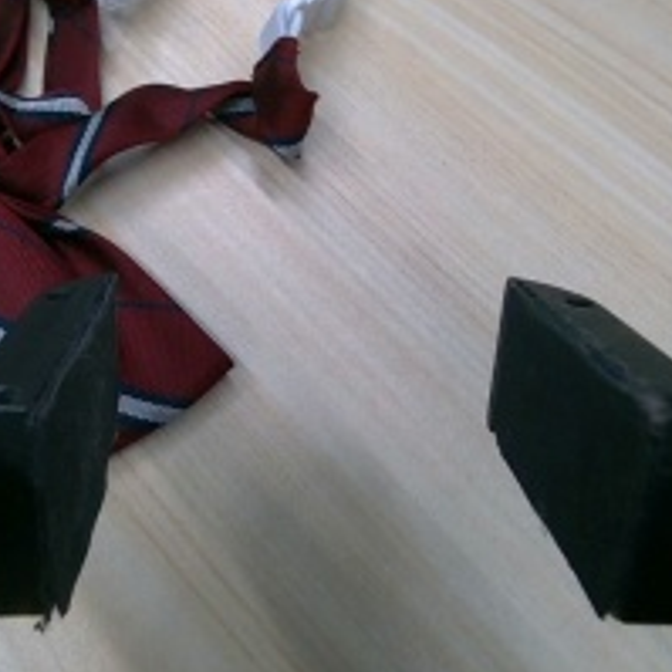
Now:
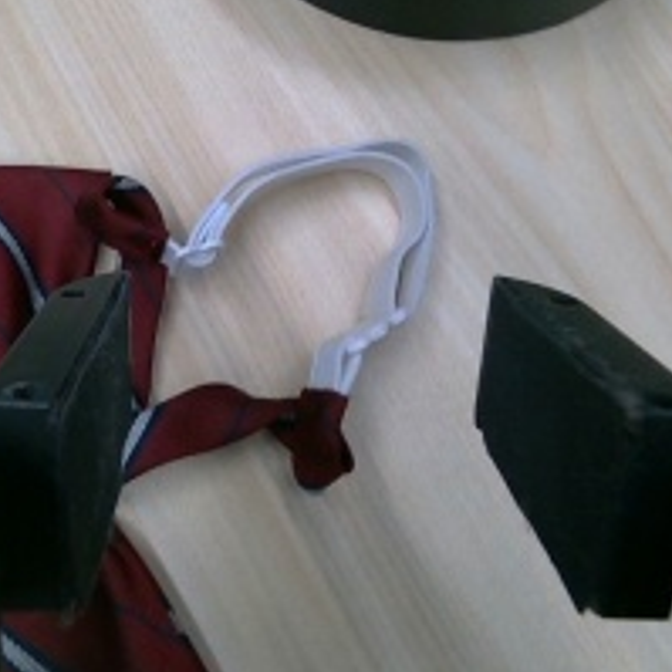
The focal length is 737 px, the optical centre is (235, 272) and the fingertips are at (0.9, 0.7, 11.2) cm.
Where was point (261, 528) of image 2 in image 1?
[246, 219]
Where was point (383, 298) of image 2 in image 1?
out of view
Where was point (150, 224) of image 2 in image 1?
out of view
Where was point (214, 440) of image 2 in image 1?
[171, 128]
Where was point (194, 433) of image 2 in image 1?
[148, 121]
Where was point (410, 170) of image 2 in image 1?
out of view
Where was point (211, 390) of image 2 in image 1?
[159, 85]
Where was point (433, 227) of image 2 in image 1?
out of view
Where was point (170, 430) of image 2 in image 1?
[124, 119]
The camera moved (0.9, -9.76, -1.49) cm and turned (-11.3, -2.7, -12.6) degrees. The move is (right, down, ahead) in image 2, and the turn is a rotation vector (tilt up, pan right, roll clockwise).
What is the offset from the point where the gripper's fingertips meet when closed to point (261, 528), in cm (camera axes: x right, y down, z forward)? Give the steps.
In image 1: (246, 219)
Lens distortion: small
Corrected for the turn = (246, 219) rotated by (11.3, 2.7, 12.6) degrees = (310, 77)
Parallax in y = 77 − 528 = -451 px
Pixels from centre = 77 − 272 = -195 px
Depth = (focal length × move down − pixels from centre × move ahead) ÷ parallax = (737 × (-9.76) − (-195) × (-1.49)) ÷ (-451) = (-7193.12 − 290.55) ÷ (-451) = -7483.67 ÷ (-451) = 16.6 cm
Right of the camera = (x − centre x) × depth ÷ focal length = (261 − 235) × 16.6 ÷ 737 = 0.6 cm
Down from the camera = (y − centre y) × depth ÷ focal length = (528 − 272) × 16.6 ÷ 737 = 5.8 cm
From the fingertips = (right, down, depth) − fingertips = (0.6, 5.8, 16.6) − (0.9, 0.7, 11.2) = (-0.3, 5.1, 5.4) cm
Between the fingers? no
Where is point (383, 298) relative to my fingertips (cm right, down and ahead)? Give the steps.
In image 1: out of view, so can't triangulate
Depth by eye ≈ 16.9 cm
Right of the camera = (x − centre x) × depth ÷ focal length = (383 − 235) × 16.9 ÷ 737 = 3.4 cm
Down from the camera = (y − centre y) × depth ÷ focal length = (298 − 272) × 16.9 ÷ 737 = 0.6 cm
From the fingertips = (right, down, depth) − fingertips = (3.4, 0.6, 16.9) − (0.9, 0.7, 11.2) = (2.5, -0.1, 5.7) cm
Between the fingers? no
